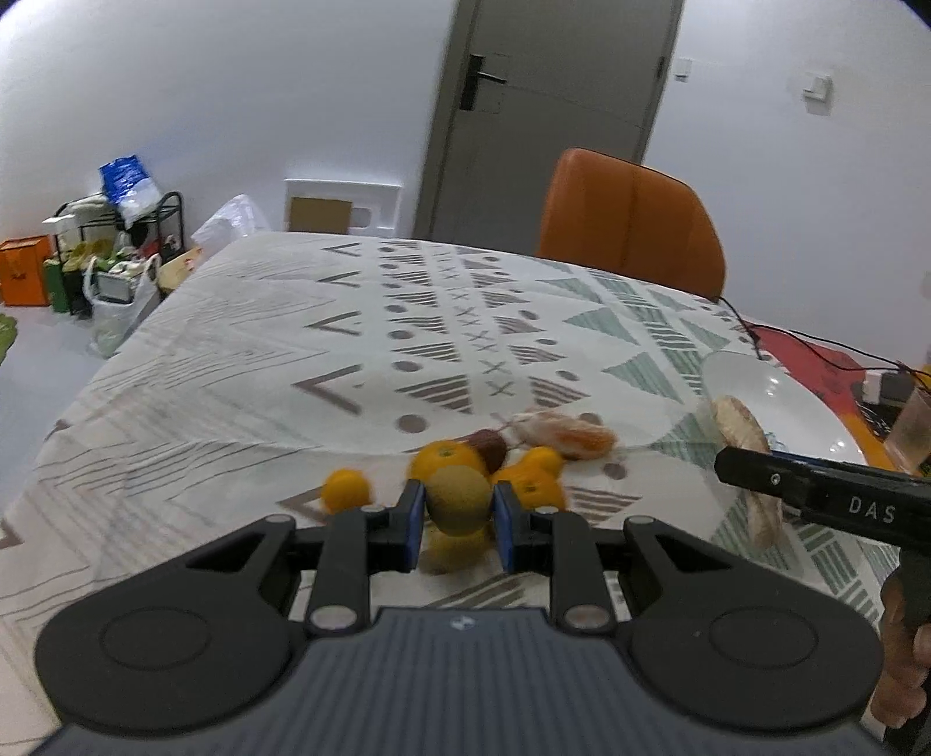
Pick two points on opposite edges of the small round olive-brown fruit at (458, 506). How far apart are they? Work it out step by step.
Real size ≈ 2.4 cm
Opposite edges: (458, 466), (458, 535)
Apparent size = 535 - 466 = 69 px
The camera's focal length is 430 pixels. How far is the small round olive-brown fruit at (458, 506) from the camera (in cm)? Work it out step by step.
Depth = focal length * real size / apparent size = 430 * 2.4 / 69 = 15.0 cm
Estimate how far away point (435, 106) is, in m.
1.361
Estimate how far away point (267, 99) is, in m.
1.232
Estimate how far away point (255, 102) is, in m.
1.230
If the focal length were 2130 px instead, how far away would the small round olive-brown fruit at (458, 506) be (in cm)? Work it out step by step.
Depth = focal length * real size / apparent size = 2130 * 2.4 / 69 = 74.1 cm
